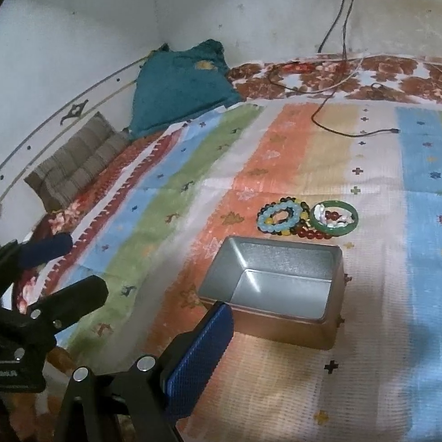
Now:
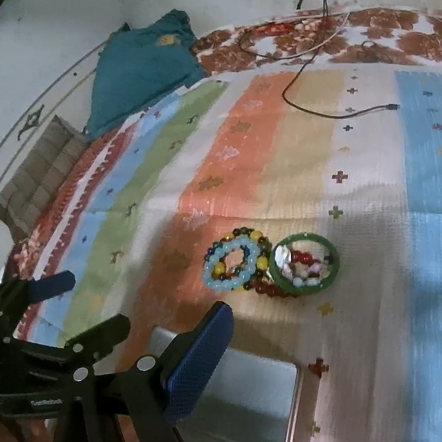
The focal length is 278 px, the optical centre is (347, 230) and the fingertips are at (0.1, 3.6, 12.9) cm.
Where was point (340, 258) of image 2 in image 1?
[358, 216]
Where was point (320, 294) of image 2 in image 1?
[344, 236]
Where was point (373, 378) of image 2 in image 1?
[383, 286]
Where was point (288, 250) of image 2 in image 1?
[324, 208]
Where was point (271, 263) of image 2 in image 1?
[311, 216]
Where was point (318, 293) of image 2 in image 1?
[343, 235]
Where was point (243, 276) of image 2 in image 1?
[291, 222]
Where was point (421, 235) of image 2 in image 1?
[414, 204]
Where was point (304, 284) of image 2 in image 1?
[335, 227]
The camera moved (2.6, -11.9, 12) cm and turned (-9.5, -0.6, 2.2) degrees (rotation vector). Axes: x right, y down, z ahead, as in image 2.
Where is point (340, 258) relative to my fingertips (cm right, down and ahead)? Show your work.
In image 1: (358, 216)
Lens distortion: small
Corrected for the turn = (358, 216) rotated by (9.5, 0.6, -2.2) degrees = (360, 168)
Disparity in y = 168 - 258 = -90 px
Pixels from centre = 168 - 230 = -62 px
Depth = (focal length · move down - pixels from centre · move ahead) / disparity = (278 · (-11.9) - (-62) · 12) / (-90) = (-3308.2 - (-744)) / (-90) = -2564.2 / (-90) = 28.5 cm
Right of the camera = (x - centre x) · depth / focal length = (340 - 347) · 28.5 / 278 = -0.7 cm
Down from the camera = (y - centre y) · depth / focal length = (258 - 230) · 28.5 / 278 = 2.9 cm
Offset = (right, down, depth) - fingertips = (-0.7, 2.9, 28.5) - (0.1, 3.6, 12.9) = (-0.8, -0.7, 15.6) cm
Would the fingertips close on that exact spot? no
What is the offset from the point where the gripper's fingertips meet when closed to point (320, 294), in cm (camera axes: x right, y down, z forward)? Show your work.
In image 1: (344, 236)
Lens distortion: small
Corrected for the turn = (344, 236) rotated by (9.5, 0.6, -2.2) degrees = (346, 190)
Disparity in y = 190 - 294 = -104 px
Pixels from centre = 190 - 230 = -40 px
Depth = (focal length · move down - pixels from centre · move ahead) / disparity = (278 · (-11.9) - (-40) · 12) / (-104) = (-3308.2 - (-480)) / (-104) = -2828.2 / (-104) = 27.2 cm
Right of the camera ≈ -2.8 cm
Down from the camera ≈ 6.4 cm
Offset = (right, down, depth) - fingertips = (-2.8, 6.4, 27.2) - (0.1, 3.6, 12.9) = (-2.9, 2.8, 14.3) cm
Would the fingertips close on that exact spot? no
